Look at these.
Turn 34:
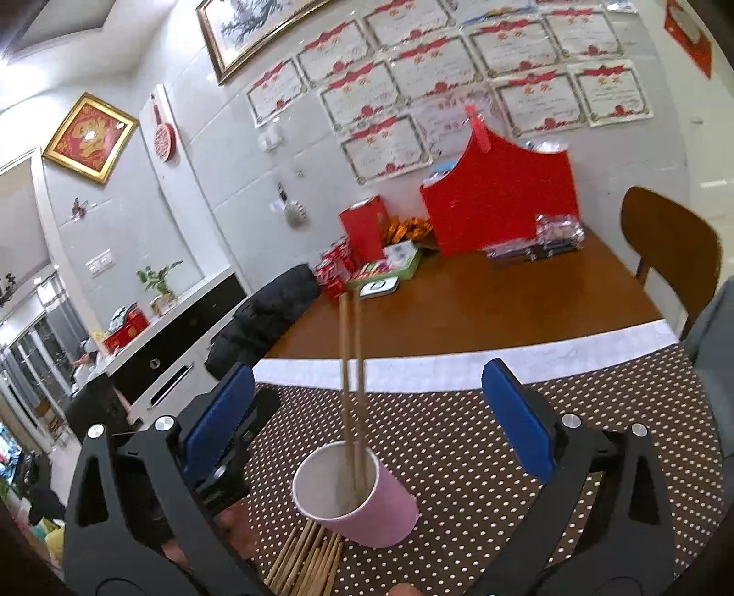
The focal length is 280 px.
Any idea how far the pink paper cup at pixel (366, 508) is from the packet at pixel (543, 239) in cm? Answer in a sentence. The direct distance between the pink paper cup at pixel (366, 508) and the packet at pixel (543, 239) works out to 65.1 cm.
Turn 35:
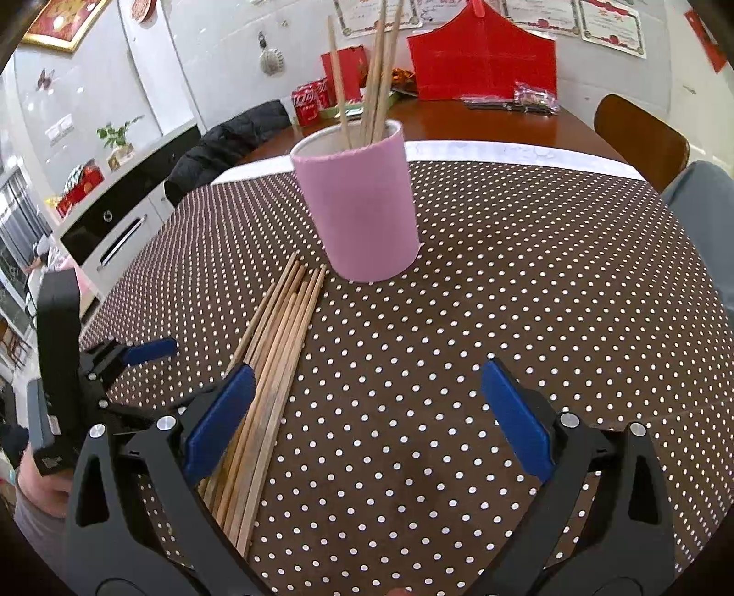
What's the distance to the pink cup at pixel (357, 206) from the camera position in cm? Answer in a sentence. The depth at the pink cup at pixel (357, 206) is 18.0 cm.
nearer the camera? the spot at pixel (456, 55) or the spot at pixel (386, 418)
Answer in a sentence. Between the spot at pixel (456, 55) and the spot at pixel (386, 418), the one closer to the camera is the spot at pixel (386, 418).
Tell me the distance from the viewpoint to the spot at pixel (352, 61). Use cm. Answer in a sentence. From the lens, the spot at pixel (352, 61) is about 67.3 cm away.
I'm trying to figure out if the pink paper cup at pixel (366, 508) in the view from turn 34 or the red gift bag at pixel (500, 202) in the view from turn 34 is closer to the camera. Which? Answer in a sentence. Between the pink paper cup at pixel (366, 508) in the view from turn 34 and the red gift bag at pixel (500, 202) in the view from turn 34, the lens is nearest to the pink paper cup.
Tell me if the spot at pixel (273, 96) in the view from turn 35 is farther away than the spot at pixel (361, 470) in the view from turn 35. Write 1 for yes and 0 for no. 1
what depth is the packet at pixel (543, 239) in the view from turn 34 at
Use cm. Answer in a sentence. The depth of the packet at pixel (543, 239) in the view from turn 34 is 57.9 cm.
